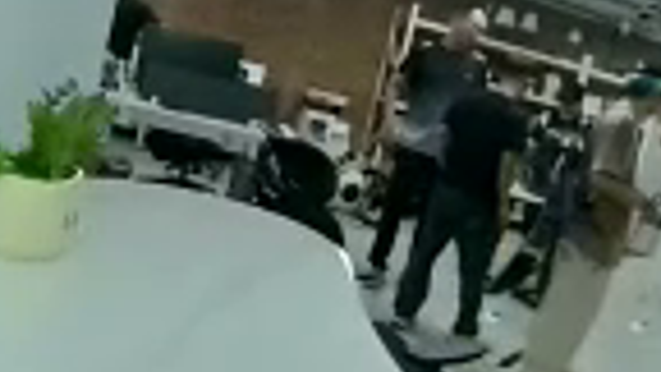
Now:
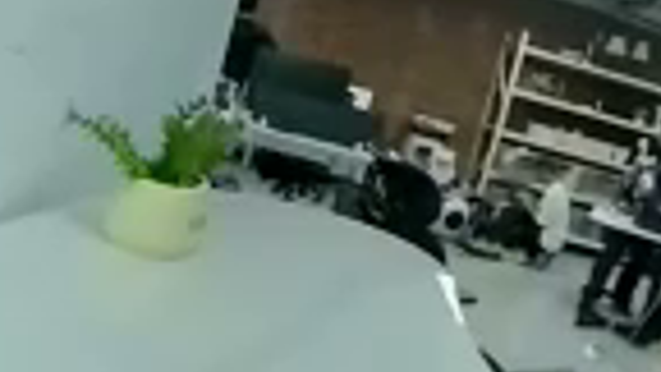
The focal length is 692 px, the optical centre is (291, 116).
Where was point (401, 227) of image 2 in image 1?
[296, 207]
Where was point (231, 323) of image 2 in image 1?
[108, 331]
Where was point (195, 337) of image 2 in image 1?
[65, 352]
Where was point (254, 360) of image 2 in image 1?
out of view
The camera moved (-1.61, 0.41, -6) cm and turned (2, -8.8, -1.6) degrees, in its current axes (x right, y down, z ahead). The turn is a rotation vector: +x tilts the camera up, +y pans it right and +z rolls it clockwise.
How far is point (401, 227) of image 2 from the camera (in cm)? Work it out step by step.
Same point in image 1: (296, 207)
Lens distortion: small
Without the rotation = (296, 207) rotated by (-2, 8.8, 1.6) degrees = (401, 235)
Shift in y = 235 - 227 = 8 px, too small to triangulate
Depth by eye ≈ 176.6 cm
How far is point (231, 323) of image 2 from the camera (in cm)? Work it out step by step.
Same point in image 1: (108, 331)
Lens distortion: too large to triangulate
Depth by eye ≈ 60.9 cm
